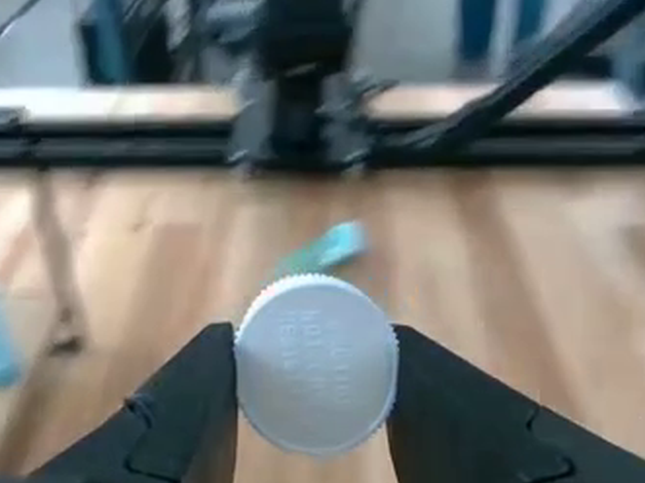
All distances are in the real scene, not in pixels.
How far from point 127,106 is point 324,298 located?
2.131 feet

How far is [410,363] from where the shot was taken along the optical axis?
93 millimetres

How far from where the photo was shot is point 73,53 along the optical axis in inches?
115.54

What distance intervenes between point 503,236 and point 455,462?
47.0 cm

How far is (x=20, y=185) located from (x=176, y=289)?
8.89 inches

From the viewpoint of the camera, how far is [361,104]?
2.033 ft

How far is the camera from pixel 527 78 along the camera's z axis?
561mm

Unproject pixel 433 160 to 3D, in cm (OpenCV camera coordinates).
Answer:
(10.3, -7.6, 60.9)

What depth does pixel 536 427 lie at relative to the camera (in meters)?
0.072

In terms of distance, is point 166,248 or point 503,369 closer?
point 503,369

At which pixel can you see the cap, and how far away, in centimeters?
(316, 365), 9.6 centimeters

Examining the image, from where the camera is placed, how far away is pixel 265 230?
52.8 centimetres

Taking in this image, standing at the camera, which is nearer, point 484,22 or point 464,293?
point 464,293

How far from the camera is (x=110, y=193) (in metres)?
0.572

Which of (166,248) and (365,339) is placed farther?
(166,248)

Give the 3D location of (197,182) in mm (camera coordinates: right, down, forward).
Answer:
(-118, -56, 588)

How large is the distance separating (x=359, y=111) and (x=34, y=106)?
1.207 ft

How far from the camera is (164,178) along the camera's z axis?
594 mm
